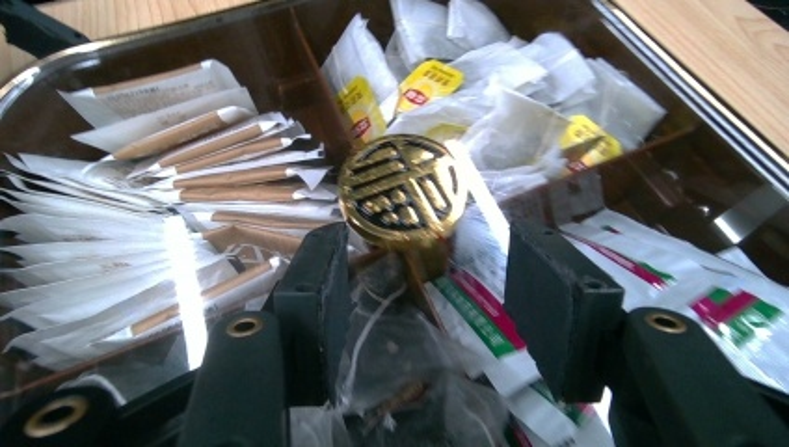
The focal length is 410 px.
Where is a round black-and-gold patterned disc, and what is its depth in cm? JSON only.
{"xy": [404, 190], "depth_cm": 12.2}
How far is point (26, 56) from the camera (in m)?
0.238
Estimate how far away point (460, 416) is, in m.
0.104
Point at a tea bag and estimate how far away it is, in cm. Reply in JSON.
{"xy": [108, 105], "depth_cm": 16.6}
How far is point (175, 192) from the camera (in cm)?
14.8
